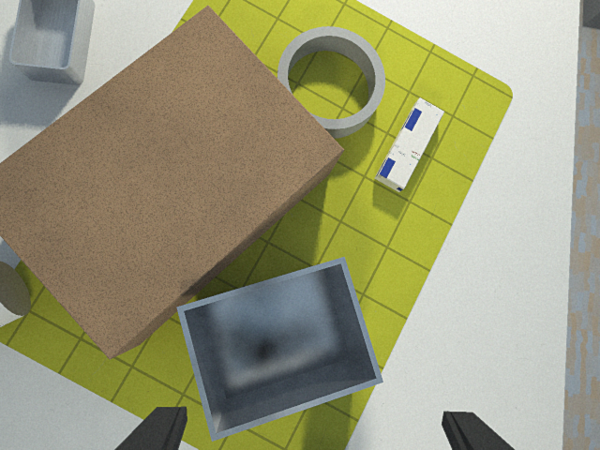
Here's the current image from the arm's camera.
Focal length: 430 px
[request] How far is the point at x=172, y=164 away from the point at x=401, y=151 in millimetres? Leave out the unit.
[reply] 193
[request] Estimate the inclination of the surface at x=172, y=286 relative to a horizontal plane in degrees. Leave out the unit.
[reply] 0
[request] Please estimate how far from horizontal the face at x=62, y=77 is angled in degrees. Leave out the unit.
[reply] 90
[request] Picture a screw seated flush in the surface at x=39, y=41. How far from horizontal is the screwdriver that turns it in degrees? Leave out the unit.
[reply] 90
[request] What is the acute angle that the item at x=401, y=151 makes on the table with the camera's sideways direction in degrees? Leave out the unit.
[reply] 61
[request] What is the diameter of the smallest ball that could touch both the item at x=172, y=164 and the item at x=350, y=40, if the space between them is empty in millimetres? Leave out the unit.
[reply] 8
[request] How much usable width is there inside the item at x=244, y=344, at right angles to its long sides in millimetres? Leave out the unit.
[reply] 77
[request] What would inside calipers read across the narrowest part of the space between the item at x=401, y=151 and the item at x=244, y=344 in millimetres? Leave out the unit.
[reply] 88
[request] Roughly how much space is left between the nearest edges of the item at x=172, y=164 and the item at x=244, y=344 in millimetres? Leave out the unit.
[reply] 5
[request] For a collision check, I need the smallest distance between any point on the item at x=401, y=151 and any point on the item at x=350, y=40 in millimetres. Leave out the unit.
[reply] 29
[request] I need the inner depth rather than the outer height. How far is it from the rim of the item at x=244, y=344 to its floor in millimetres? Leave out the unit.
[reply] 80
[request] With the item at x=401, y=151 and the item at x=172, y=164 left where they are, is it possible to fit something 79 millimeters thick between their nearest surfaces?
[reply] no
